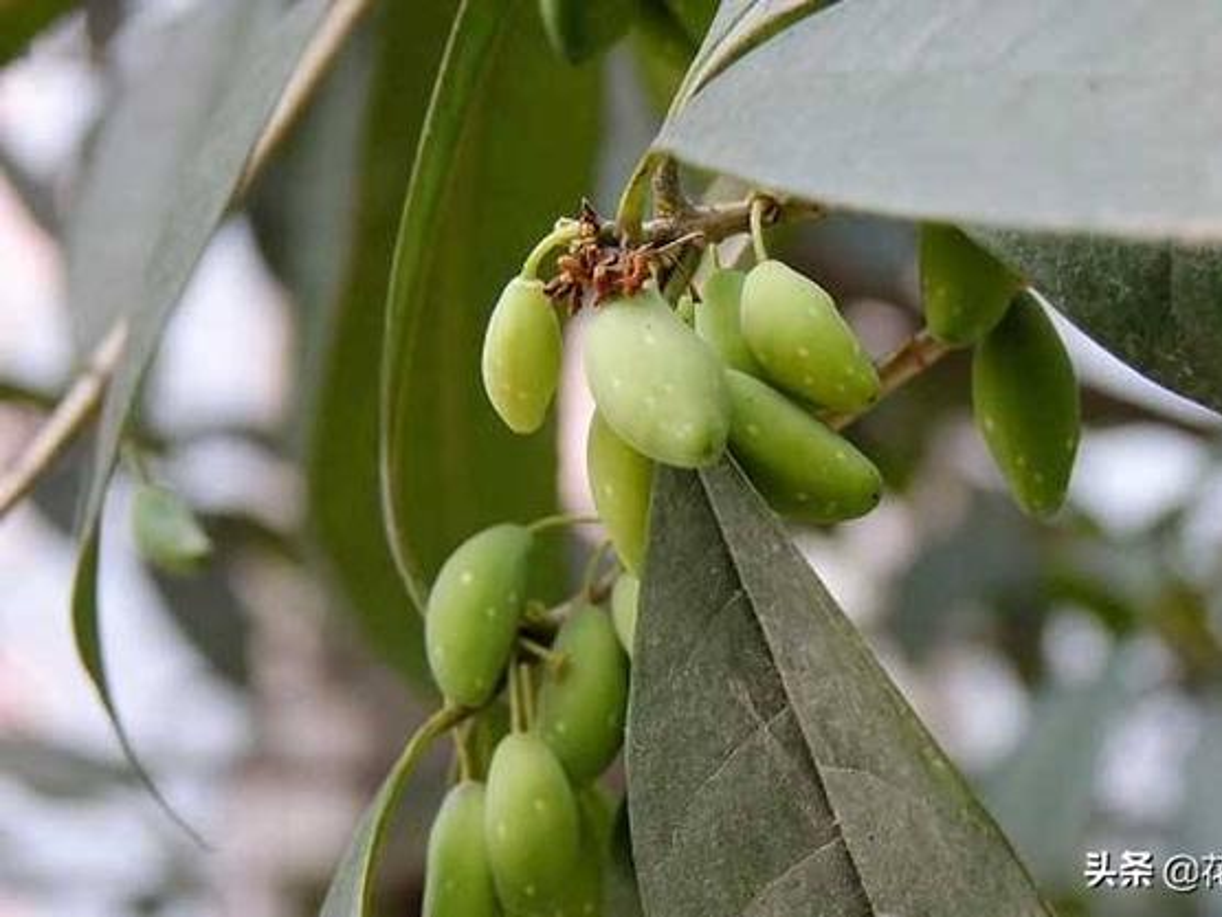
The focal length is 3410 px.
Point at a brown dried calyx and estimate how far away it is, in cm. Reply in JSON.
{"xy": [601, 264], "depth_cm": 24.9}
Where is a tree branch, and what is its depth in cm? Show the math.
Position in the image: (900, 372)
Edge pixels: (831, 427), (937, 339)
Span in pixels = √((937 − 831)² + (427 − 339)²) = 138 px
Real span ≈ 1.2 cm
Distance = focal length × real span ÷ span in pixels = 3410 × 1.2 ÷ 138 = 29.7 cm
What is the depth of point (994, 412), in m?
0.273
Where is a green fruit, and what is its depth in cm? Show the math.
Position in the image: (1027, 405)
Edge pixels: (1016, 302), (1042, 515)
Span in pixels = √((1042 − 1016)² + (515 − 302)²) = 215 px
Real span ≈ 1.7 cm
Distance = focal length × real span ÷ span in pixels = 3410 × 1.7 ÷ 215 = 27.0 cm
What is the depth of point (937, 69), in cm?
21.5
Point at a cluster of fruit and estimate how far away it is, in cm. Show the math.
Position in the image: (700, 392)
Edge pixels: (484, 357), (867, 405)
Span in pixels = √((867 − 484)² + (405 − 357)²) = 386 px
Real span ≈ 2.9 cm
Distance = focal length × real span ÷ span in pixels = 3410 × 2.9 ÷ 386 = 25.6 cm
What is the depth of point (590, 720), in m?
0.275
